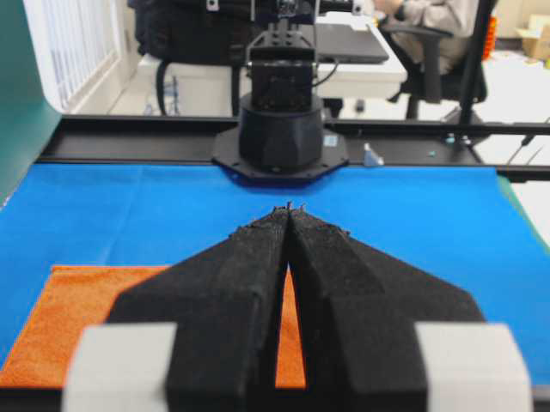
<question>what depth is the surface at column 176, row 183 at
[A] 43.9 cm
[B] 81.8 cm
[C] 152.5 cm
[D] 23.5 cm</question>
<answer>[B]</answer>
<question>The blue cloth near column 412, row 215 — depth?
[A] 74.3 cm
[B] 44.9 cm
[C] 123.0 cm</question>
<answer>[A]</answer>
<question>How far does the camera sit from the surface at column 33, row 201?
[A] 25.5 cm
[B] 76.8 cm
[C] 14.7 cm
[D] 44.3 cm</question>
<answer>[B]</answer>
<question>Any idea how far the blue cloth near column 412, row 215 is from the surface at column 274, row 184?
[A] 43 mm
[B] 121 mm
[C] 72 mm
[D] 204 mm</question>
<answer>[D]</answer>
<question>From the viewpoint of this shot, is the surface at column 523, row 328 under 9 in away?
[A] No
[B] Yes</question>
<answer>[A]</answer>
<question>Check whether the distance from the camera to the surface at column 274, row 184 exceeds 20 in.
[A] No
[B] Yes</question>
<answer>[B]</answer>
